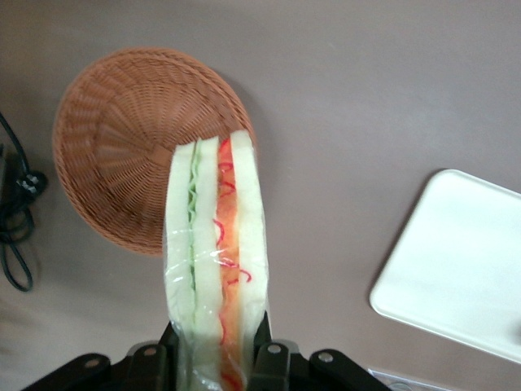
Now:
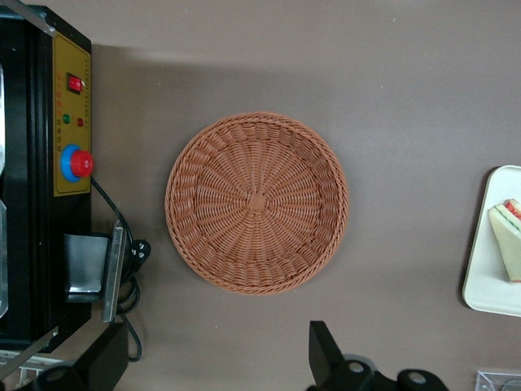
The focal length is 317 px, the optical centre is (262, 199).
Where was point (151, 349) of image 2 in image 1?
[43, 284]
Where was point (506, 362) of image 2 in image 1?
[398, 366]
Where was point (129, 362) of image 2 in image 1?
[20, 291]
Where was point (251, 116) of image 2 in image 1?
[156, 52]
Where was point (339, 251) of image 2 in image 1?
hidden
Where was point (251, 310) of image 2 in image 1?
[147, 266]
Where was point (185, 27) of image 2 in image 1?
out of view
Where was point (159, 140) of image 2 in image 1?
[63, 61]
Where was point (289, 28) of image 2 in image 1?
out of view
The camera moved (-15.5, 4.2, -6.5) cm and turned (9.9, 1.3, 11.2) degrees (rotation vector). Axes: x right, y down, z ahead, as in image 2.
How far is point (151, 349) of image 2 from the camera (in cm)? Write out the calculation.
Match in image 1: (43, 284)
Lens distortion: small
Without the rotation = (43, 284) rotated by (-9.9, -1.3, -11.2) degrees = (43, 395)
Parallax in x = 43 - 151 = -108 px
Pixels from centre = 43 - 262 = -219 px
Depth = (focal length * move right - pixels from centre * move ahead) / parallax = (317 * (-15.5) - (-219) * (-6.5)) / (-108) = (-4913.5 - 1423.5) / (-108) = -6337 / (-108) = 58.7 cm
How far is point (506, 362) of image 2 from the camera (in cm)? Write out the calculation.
Match in image 1: (398, 366)
Lens distortion: small
Without the rotation = (398, 366) rotated by (-9.9, -1.3, -11.2) degrees = (442, 407)
Parallax in x = 442 - 506 = -64 px
Pixels from centre = 442 - 262 = 180 px
Depth = (focal length * move right - pixels from centre * move ahead) / parallax = (317 * (-15.5) - 180 * (-6.5)) / (-64) = (-4913.5 - (-1170)) / (-64) = -3743.5 / (-64) = 58.5 cm
